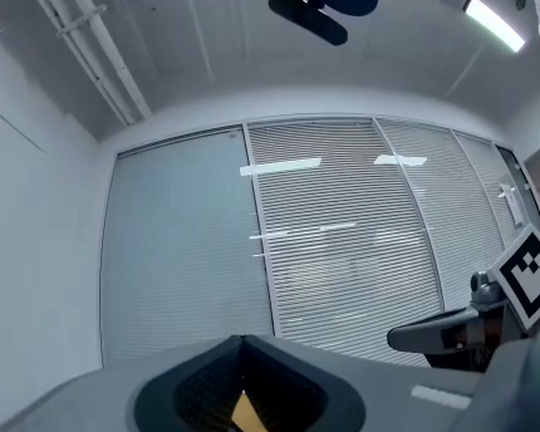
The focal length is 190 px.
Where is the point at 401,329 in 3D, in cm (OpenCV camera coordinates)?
(15.1, 12.0, 17.0)

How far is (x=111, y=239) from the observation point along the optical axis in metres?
1.026

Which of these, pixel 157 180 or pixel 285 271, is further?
pixel 157 180

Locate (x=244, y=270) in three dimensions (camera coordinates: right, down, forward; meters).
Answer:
(-0.139, 0.300, 1.001)

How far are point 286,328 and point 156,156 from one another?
5.024 ft

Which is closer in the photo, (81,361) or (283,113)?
(81,361)

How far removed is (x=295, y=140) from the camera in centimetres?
143.0

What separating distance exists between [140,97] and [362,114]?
77.17 inches

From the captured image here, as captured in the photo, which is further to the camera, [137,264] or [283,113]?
[283,113]

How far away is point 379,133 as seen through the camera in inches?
61.02

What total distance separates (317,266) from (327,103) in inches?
57.50

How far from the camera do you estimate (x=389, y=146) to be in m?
1.478

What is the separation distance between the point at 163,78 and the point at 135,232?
192.2 centimetres

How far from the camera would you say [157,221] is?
3.597 ft

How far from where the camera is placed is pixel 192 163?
1.299 metres

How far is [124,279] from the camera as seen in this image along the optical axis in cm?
92.3

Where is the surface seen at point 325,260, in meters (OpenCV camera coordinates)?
(0.324, 0.248, 1.055)

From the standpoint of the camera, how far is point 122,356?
2.369 feet

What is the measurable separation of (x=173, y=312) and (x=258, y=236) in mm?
651

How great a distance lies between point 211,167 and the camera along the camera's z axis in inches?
50.71

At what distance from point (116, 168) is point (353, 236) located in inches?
73.56
